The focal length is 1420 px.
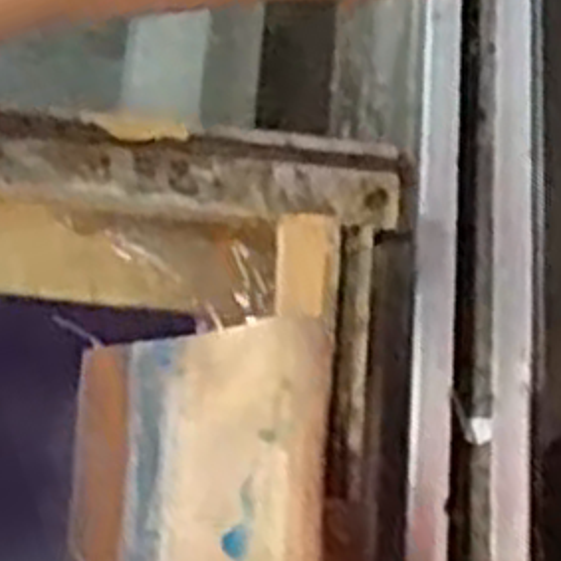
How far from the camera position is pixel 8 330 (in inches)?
23.20

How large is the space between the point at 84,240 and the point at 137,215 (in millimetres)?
25

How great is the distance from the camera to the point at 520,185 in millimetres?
659

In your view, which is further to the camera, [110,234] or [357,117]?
[357,117]

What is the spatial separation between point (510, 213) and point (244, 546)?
9.05 inches

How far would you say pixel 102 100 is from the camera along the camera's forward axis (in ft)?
2.287

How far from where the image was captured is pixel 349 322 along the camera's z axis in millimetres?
592

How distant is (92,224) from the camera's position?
59.7cm

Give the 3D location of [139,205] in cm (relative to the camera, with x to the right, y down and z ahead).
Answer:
(-5.9, -3.2, 59.6)

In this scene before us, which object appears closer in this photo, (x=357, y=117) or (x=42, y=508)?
(x=42, y=508)

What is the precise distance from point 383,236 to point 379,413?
0.241 ft

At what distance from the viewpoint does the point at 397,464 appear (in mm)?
599

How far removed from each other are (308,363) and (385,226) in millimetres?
120

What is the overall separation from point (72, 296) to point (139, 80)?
12.8 centimetres

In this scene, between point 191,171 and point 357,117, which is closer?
point 191,171

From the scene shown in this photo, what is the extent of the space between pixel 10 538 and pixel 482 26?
325mm

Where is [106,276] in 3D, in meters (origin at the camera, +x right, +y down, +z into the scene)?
(-0.074, -0.002, 0.598)

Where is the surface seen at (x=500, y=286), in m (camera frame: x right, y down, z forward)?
(0.096, 0.002, 0.636)

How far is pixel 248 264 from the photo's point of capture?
1.986ft

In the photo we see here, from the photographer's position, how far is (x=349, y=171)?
0.605m

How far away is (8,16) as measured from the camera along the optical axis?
0.511 metres
